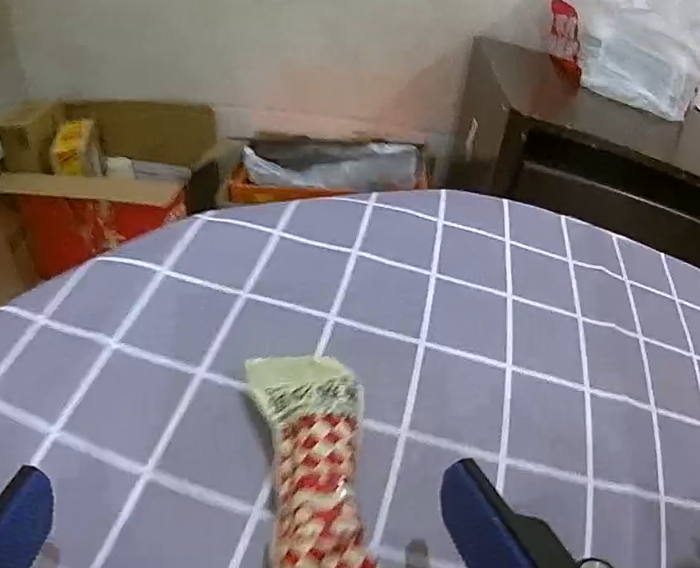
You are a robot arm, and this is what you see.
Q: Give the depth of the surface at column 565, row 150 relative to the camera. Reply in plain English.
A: The photo places the surface at column 565, row 150 at a depth of 593 mm.
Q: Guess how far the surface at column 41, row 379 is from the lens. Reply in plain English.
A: The surface at column 41, row 379 sits 143 mm from the camera.
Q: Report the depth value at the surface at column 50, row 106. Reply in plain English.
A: The range from the camera to the surface at column 50, row 106 is 940 mm.
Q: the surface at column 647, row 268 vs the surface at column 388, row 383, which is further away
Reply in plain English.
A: Ranking the surface at column 647, row 268 and the surface at column 388, row 383 by depth, the farther comes out as the surface at column 647, row 268.
